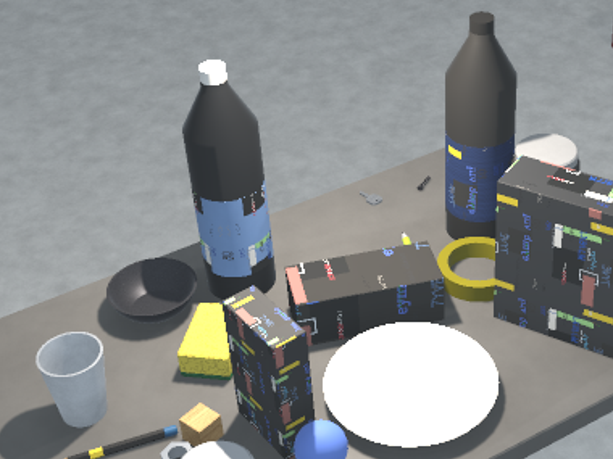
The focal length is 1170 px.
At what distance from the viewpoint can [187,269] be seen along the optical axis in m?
1.483

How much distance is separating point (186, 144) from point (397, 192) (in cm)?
38.5

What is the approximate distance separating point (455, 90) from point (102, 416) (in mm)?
559

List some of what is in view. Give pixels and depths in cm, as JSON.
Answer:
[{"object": "sponge", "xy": [205, 345], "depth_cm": 136.5}, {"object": "bottle", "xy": [478, 129], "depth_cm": 142.0}, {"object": "box", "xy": [268, 368], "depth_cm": 119.2}, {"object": "pencil", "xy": [116, 446], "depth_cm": 128.7}]

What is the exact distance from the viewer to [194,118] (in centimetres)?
134.4

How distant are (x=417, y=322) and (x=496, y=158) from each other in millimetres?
232

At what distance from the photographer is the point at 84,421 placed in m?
1.321

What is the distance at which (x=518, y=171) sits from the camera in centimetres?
130.7

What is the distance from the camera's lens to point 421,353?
1.369 meters

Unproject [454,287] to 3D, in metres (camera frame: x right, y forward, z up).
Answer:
(0.182, 1.443, -0.072)

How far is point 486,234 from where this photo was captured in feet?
4.977

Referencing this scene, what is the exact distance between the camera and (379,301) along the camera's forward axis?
1.383 metres

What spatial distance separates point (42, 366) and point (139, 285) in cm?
22.7

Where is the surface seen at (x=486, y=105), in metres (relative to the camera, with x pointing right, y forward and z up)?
(0.216, 1.398, 0.149)

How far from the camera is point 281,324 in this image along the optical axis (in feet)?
3.904
